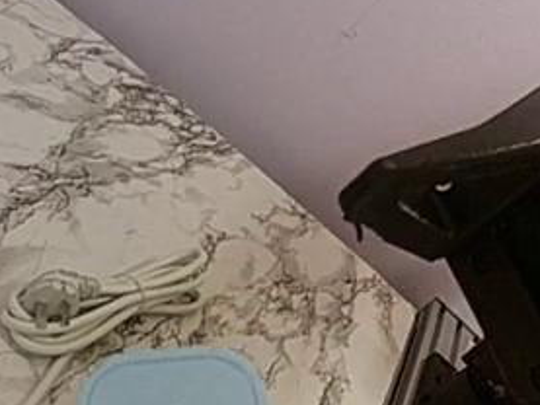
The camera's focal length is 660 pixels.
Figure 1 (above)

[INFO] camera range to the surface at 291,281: 624 mm
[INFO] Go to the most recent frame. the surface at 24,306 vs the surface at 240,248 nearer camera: the surface at 24,306
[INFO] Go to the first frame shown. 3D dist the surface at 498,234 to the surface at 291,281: 441 mm
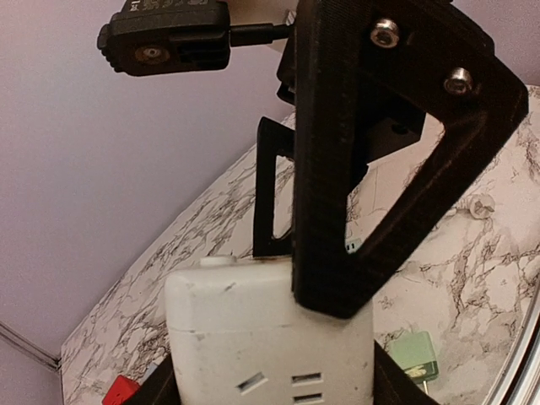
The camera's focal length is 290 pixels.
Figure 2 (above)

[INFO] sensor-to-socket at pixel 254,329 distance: 65 mm
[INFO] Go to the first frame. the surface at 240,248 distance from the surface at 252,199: 94 mm
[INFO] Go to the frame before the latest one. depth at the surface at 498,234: 191 mm
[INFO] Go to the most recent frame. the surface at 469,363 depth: 193 mm
